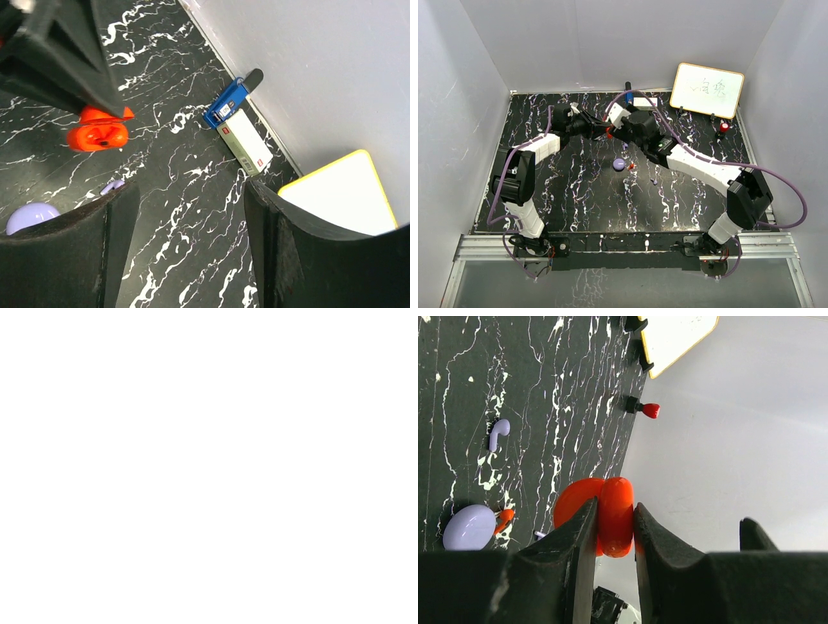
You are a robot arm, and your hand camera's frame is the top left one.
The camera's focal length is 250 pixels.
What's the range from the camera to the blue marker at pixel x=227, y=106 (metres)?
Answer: 0.444
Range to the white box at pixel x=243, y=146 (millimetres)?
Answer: 451
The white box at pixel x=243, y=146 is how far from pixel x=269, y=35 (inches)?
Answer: 8.5
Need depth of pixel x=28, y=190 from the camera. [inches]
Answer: 11.1
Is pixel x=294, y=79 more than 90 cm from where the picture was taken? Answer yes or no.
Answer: no
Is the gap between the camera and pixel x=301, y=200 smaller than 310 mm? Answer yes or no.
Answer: no
